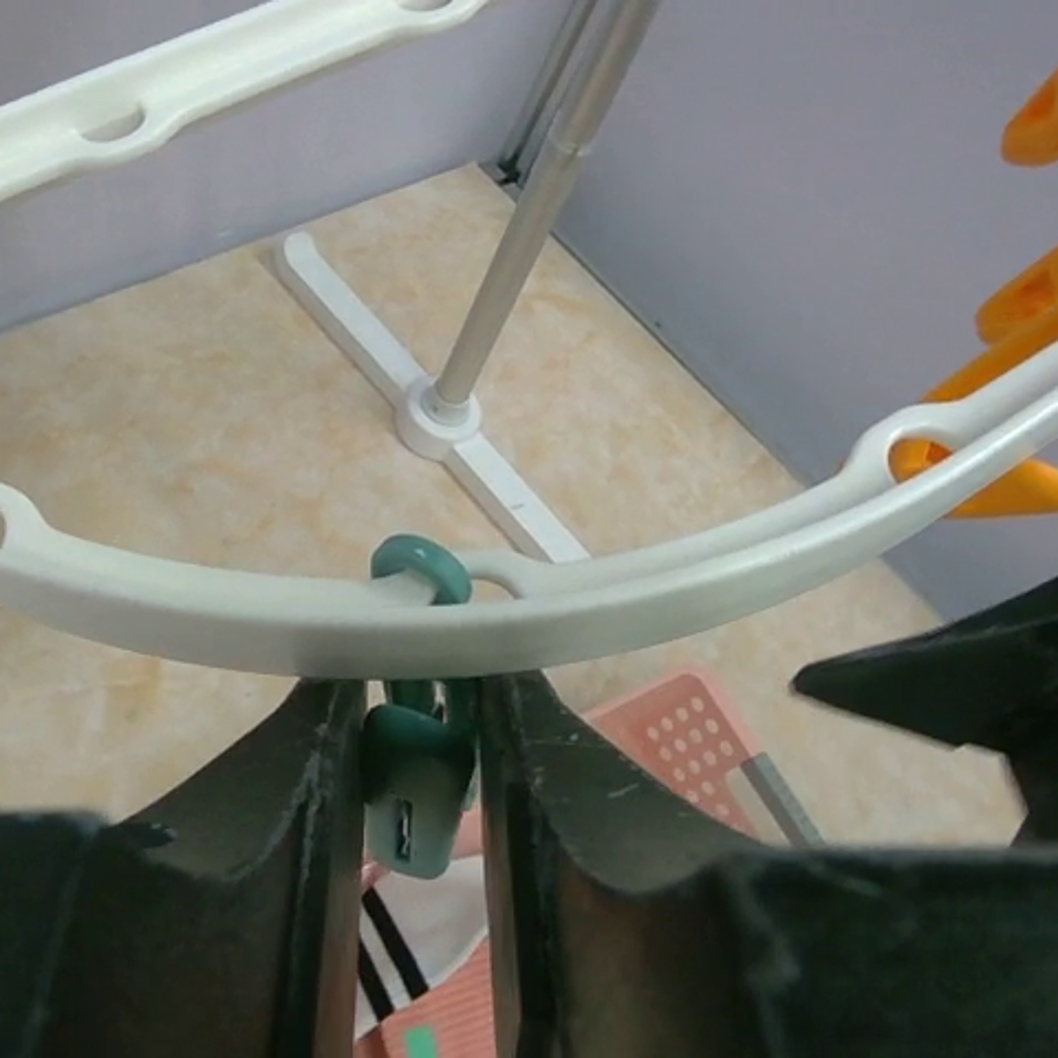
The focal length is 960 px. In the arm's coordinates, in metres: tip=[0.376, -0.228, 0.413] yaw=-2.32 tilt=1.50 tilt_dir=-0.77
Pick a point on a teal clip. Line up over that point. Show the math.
Teal clip: at (417, 728)
Where the gripper would land: (181, 1025)
Error right in the image ≈ -0.006 m (measured in the arm's xy plane; from this camera angle, the point appears right of the landing spot)
Error up in the image ≈ -0.021 m (measured in the arm's xy plane; from this camera angle, the point appears above the landing spot)
Image right, in the arm's axes = (cos(yaw), sin(yaw)) = (cos(-2.32), sin(-2.32)) = (-0.681, -0.732)
Image up, in the arm's axes = (-sin(yaw), cos(yaw)) = (0.732, -0.681)
Move = error right · image right + error up · image up = -0.006 · (-0.681, -0.732) + (-0.021) · (0.732, -0.681) = (-0.011, 0.019) m
New position = tip + move = (0.376, -0.228) + (-0.011, 0.019) = (0.365, -0.209) m
Distance to move = √((-0.011)² + 0.019²) = 0.022 m
Lined up before the move (within 0.02 m)? 0.022 ≥ 0.02, so no
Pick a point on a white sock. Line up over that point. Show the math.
White sock: at (424, 913)
Where the gripper would land: (181, 1025)
Error right in the image ≈ 0.106 m
Error up in the image ≈ 0.048 m
Image right, in the arm's axes = (cos(yaw), sin(yaw)) = (cos(-2.32), sin(-2.32)) = (-0.681, -0.732)
Image up, in the arm's axes = (-sin(yaw), cos(yaw)) = (0.732, -0.681)
Move = error right · image right + error up · image up = 0.106 · (-0.681, -0.732) + 0.048 · (0.732, -0.681) = (-0.037, -0.110) m
New position = tip + move = (0.376, -0.228) + (-0.037, -0.110) = (0.339, -0.338) m
Distance to move = √((-0.037)² + (-0.110)²) = 0.116 m
Lined up before the move (within 0.02 m)? 0.116 ≥ 0.02, so no
